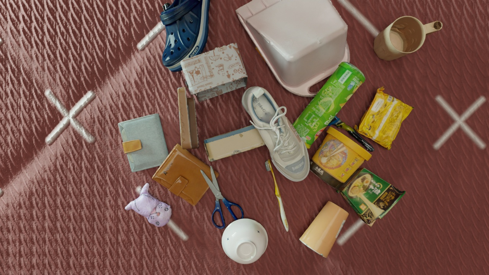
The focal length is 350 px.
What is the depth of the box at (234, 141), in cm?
85.3
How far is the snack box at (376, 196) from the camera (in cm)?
85.2
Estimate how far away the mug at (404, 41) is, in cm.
84.1
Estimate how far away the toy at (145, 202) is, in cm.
88.0
